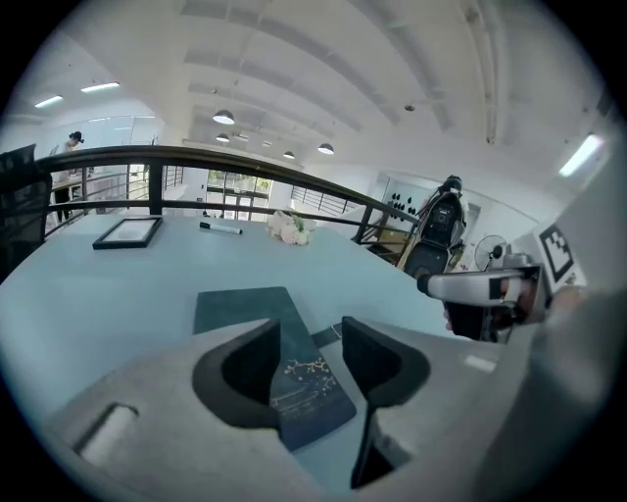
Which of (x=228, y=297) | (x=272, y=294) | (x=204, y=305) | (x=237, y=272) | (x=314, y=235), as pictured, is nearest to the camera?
(x=204, y=305)

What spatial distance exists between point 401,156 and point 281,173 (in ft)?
14.258

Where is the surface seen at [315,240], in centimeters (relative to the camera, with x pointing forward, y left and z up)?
(59.7, -1.2, 2.1)

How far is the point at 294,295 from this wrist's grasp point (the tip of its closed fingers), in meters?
0.167

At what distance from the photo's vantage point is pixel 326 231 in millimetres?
780

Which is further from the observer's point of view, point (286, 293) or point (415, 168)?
point (415, 168)

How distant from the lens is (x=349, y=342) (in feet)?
0.309

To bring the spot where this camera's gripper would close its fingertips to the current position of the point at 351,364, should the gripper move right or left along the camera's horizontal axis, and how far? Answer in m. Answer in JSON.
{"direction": "right", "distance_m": 0.019}

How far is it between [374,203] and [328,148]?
3.993 metres

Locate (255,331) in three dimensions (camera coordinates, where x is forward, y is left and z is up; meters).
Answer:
(0.079, 0.035, -0.052)

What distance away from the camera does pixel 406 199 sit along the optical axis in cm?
471.3

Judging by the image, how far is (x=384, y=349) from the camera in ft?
0.206

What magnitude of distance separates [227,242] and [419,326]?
20.23 inches

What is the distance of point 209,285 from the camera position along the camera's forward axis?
0.222 metres

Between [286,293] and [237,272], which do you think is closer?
[286,293]

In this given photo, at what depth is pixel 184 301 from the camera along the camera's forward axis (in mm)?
173

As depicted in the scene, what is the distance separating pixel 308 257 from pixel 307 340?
27.8 cm

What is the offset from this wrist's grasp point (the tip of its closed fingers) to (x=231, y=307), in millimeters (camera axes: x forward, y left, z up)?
(71, 121, -32)

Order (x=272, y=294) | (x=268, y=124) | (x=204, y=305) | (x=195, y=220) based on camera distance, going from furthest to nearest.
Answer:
(x=268, y=124), (x=195, y=220), (x=272, y=294), (x=204, y=305)

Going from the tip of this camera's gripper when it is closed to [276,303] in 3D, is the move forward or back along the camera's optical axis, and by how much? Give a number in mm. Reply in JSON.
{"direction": "forward", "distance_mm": 106}

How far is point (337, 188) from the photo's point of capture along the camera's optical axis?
91.3 cm

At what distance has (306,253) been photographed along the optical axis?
0.454 m

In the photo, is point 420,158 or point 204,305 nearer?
point 204,305

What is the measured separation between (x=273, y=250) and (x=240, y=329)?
0.347 m

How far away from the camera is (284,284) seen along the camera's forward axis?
0.289m

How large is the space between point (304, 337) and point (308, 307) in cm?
7.5

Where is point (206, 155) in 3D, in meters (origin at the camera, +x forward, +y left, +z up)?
(0.468, 0.436, 0.370)
